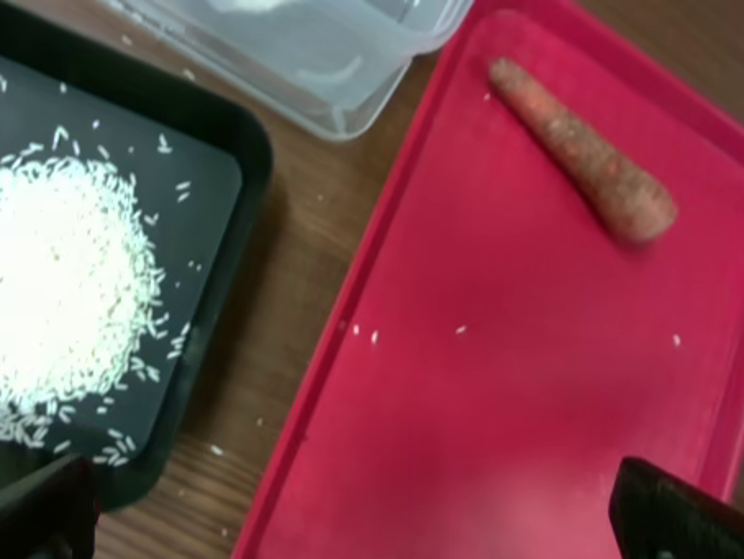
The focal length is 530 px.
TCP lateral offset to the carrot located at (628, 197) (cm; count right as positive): 16.3
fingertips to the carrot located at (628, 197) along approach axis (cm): 24.3
